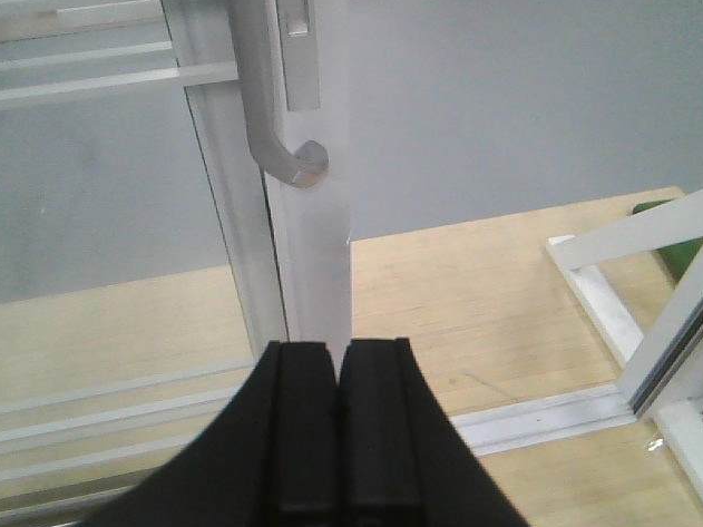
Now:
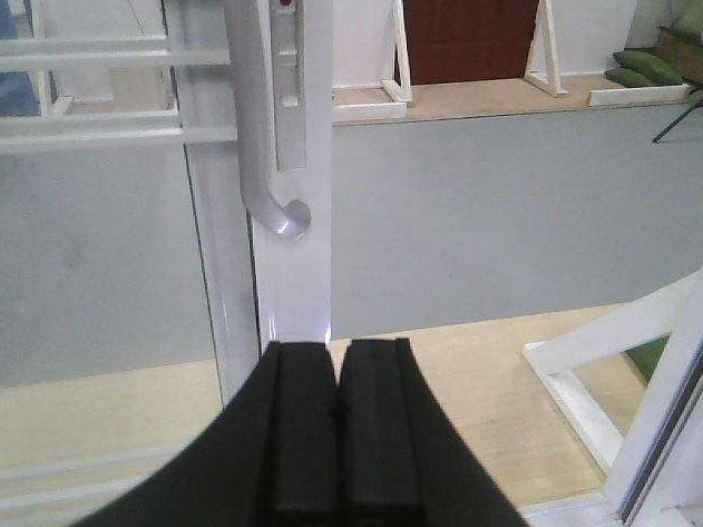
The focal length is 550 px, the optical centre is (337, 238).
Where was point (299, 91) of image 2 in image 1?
[308, 18]
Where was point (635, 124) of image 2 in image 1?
out of view
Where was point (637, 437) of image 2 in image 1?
[659, 338]
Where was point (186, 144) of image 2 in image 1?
[186, 86]
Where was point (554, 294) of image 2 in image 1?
[580, 184]
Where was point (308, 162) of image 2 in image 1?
[321, 99]
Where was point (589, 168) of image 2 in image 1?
[628, 38]
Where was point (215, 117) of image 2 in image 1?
[213, 55]
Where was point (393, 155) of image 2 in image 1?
[413, 30]
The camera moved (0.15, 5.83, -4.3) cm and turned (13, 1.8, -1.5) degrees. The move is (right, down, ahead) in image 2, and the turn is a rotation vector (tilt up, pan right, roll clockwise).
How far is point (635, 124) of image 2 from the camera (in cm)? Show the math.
Match in image 1: out of view, so can't triangulate
Depth: about 281.8 cm
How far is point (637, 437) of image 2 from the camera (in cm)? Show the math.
Match in image 1: (659, 338)
Lens distortion: small
Without the rotation = (659, 338) rotated by (-13, -1.8, 1.5) degrees = (654, 481)
Disparity in y = 481 - 437 = 44 px
Pixels from centre = 481 - 238 = 243 px
Depth = (focal length * move down - pixels from centre * move ahead) / disparity = (550 * 5.83 - 243 * (-4.3)) / 44 = (3206.5 - (-1044.9)) / 44 = 4251.4 / 44 = 96.6 cm
